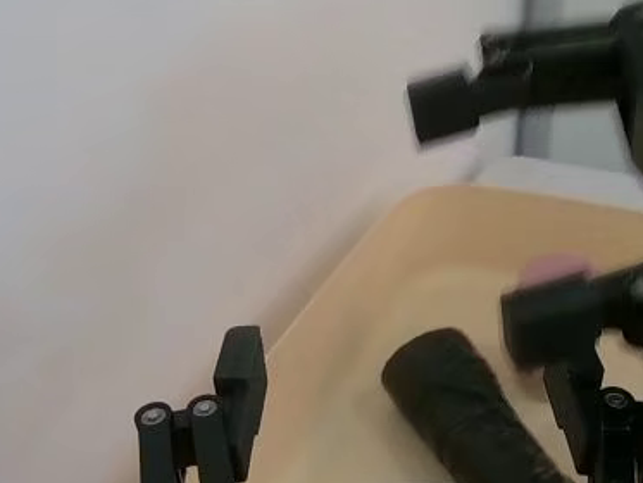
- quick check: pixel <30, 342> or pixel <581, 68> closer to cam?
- pixel <581, 68>
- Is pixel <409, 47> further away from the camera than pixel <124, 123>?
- yes
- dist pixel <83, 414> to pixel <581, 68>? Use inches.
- around 9.5 in
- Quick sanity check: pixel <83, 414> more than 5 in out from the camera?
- yes
